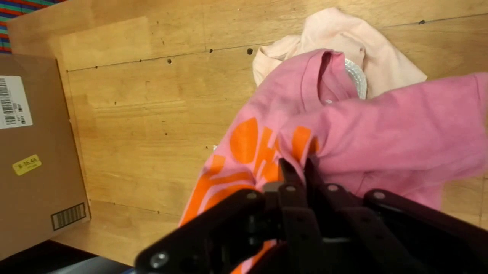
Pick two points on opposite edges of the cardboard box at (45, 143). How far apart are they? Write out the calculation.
Real span ≈ 39.7 cm
Edge pixels: (45, 58), (45, 240)
Apparent span = 240 - 58 = 182 px
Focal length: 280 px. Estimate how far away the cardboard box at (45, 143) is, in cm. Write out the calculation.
Distance = focal length · real span / apparent span = 280 · 39.7 / 182 = 61.1 cm
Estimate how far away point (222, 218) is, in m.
0.104
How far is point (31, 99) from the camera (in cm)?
58.6
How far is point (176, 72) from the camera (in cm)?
49.6
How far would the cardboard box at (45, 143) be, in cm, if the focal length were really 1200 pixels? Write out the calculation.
Distance = focal length · real span / apparent span = 1200 · 39.7 / 182 = 261.8 cm
